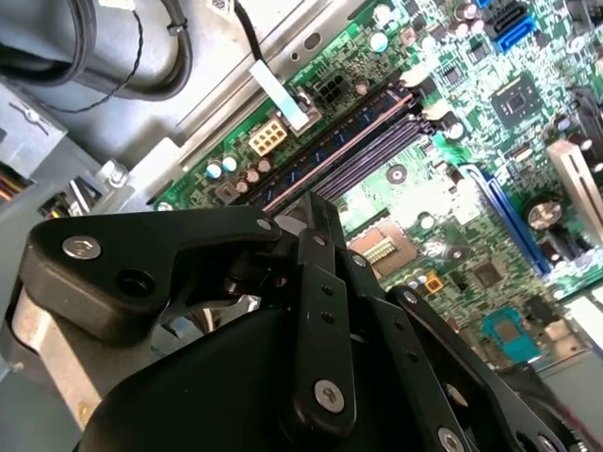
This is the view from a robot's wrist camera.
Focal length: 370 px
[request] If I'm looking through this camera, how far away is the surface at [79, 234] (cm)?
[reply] Around 7.1 centimetres
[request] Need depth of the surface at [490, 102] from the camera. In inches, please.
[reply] Around 7.8 inches
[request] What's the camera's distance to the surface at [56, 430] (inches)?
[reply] Around 8.0 inches
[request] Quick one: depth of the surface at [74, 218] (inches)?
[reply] Around 2.9 inches
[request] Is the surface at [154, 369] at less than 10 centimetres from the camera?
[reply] Yes
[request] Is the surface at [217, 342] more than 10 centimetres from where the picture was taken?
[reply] No
